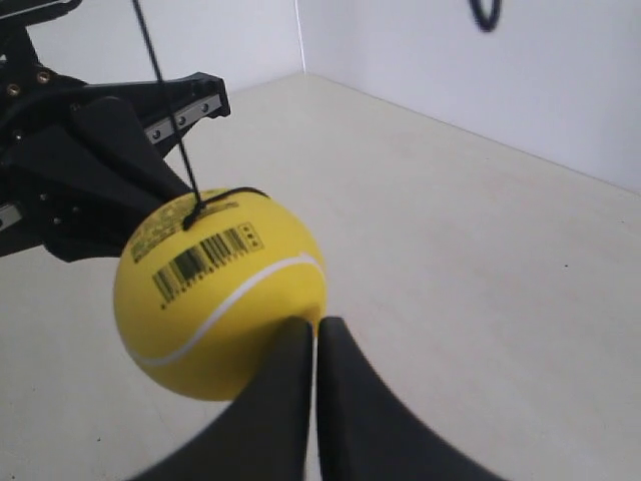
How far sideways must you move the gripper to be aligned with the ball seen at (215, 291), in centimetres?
About 2.1cm to the left, I think.
